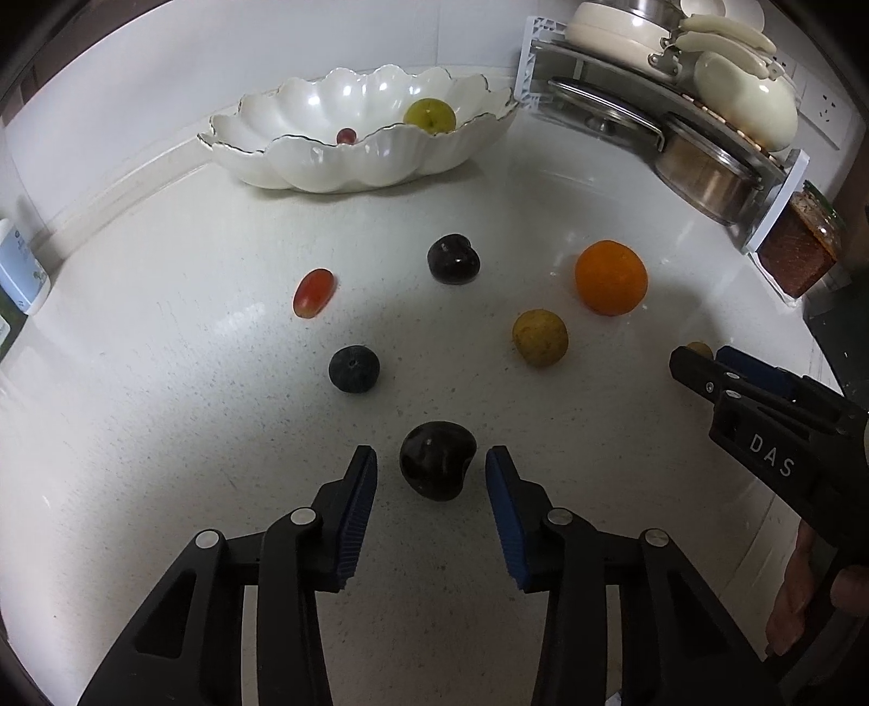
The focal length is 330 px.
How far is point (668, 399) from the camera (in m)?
0.152
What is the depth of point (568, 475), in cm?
13.2
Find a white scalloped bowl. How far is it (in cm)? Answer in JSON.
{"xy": [278, 138], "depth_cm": 14.1}
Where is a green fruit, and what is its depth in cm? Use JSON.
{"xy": [429, 113], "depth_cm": 23.1}
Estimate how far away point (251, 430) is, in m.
0.135
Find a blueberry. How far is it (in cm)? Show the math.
Location: (354, 369)
Endpoints: (328, 369), (379, 369)
Apparent size = 379 − 328 = 51 px
Physical size ≈ 2.3 cm
Distance from the camera = focal length × physical size / apparent size = 330 × 2.3 / 51 = 14.9 cm
